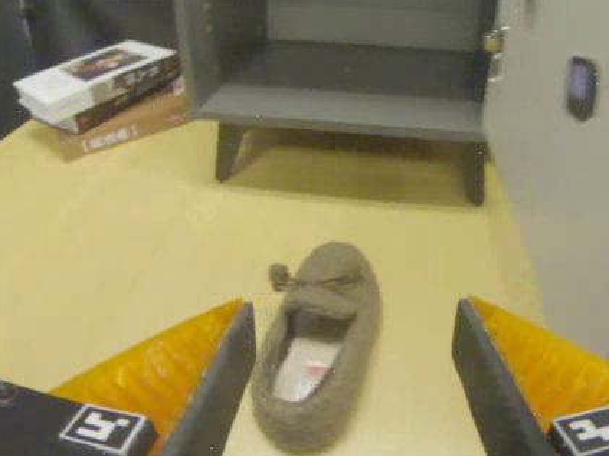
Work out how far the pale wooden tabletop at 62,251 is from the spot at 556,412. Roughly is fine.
54 cm
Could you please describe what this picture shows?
A brown slipper-like shoe lies on a pale yellowish surface between two orange-padded gripper fingers, with an open grey cabinet and a stack of books behind it.
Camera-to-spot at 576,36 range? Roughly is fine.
22 cm
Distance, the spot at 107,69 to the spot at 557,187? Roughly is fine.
69 cm
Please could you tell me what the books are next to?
The grey cabinet
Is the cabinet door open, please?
Yes, the cabinet door is open.
